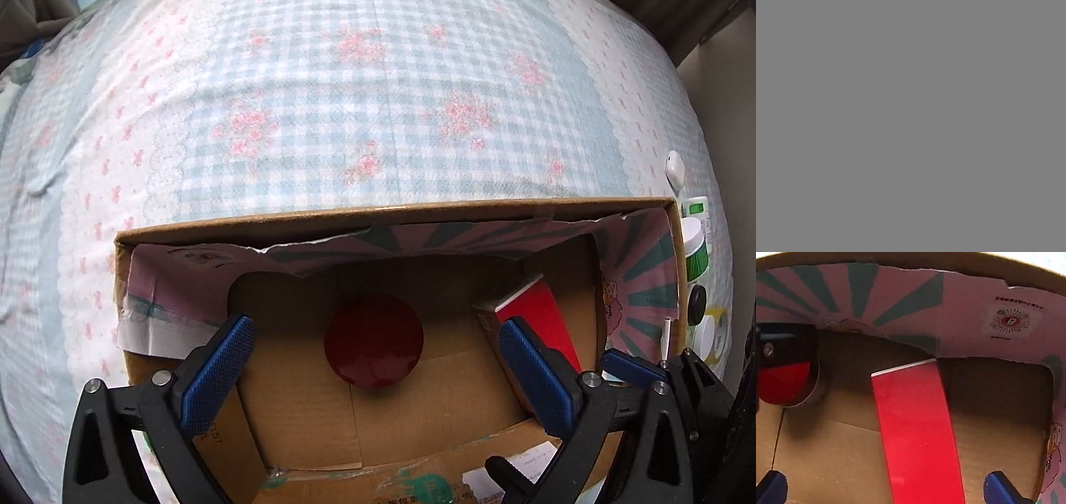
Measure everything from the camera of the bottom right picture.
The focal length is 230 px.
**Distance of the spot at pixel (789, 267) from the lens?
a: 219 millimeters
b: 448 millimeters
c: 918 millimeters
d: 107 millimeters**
d: 107 millimeters

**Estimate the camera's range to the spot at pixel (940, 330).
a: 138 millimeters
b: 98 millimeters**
a: 138 millimeters

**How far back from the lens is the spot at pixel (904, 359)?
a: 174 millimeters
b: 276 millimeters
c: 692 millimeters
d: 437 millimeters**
a: 174 millimeters

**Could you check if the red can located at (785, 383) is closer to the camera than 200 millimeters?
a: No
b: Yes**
b: Yes

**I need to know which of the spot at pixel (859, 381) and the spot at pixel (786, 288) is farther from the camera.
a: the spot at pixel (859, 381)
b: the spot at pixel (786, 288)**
a: the spot at pixel (859, 381)

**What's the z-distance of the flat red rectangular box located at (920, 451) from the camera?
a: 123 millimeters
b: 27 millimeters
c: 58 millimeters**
a: 123 millimeters

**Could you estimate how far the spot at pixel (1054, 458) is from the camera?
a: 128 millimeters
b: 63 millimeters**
a: 128 millimeters

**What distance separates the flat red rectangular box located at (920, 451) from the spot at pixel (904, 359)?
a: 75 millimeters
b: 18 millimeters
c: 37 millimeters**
a: 75 millimeters

